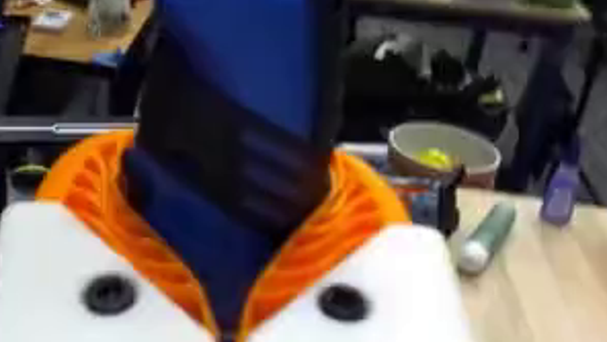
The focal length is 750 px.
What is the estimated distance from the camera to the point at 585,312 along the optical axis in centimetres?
81.7

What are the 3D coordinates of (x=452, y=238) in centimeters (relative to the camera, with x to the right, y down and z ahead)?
(16.4, 7.4, 88.9)

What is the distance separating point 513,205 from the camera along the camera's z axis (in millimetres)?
927

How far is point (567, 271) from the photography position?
34.41 inches

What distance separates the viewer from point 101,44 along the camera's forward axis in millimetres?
1495

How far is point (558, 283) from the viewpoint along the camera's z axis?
85.2 cm

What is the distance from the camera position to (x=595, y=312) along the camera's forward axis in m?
0.821

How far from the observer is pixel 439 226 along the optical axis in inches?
34.03

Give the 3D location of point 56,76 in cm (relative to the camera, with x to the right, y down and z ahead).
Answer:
(-50.1, -18.9, 146.6)

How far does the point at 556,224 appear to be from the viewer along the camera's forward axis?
3.135ft

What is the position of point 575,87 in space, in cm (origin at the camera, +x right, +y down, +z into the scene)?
(119.7, -38.5, 350.4)

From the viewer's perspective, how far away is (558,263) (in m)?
0.887

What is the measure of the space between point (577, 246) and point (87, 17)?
108.5 centimetres

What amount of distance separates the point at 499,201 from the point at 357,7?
125.0 cm
